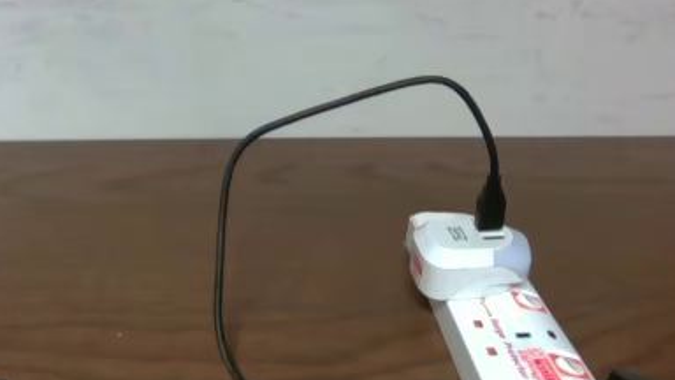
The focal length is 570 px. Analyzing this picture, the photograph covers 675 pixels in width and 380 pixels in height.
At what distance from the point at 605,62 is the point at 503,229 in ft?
1.207

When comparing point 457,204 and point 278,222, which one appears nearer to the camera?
point 278,222

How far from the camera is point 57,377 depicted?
0.985ft

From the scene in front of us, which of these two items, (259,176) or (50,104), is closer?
(259,176)

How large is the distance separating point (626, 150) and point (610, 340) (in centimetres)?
31.9

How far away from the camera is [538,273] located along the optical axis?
1.347ft

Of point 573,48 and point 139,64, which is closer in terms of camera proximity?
point 139,64

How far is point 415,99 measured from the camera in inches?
24.63

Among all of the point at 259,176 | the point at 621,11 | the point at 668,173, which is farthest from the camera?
the point at 621,11

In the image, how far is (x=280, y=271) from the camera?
1.295 feet

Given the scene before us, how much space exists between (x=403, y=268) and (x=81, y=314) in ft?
0.712

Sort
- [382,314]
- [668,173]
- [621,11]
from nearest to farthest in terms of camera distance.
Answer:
[382,314] < [668,173] < [621,11]

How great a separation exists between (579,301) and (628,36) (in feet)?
1.188

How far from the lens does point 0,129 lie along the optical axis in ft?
1.910

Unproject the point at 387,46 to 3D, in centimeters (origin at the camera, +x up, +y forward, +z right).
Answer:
(14.6, 59.7, 5.0)

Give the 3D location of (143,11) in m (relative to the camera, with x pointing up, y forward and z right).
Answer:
(0.173, 0.550, -0.189)

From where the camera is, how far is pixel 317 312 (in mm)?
358

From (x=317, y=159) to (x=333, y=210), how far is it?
100 mm

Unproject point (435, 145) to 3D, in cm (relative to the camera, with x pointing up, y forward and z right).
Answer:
(4.5, 59.5, 9.9)

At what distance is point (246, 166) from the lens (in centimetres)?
54.2

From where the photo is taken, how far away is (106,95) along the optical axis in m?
0.582

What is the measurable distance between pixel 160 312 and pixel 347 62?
345mm

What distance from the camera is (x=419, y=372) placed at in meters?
0.317
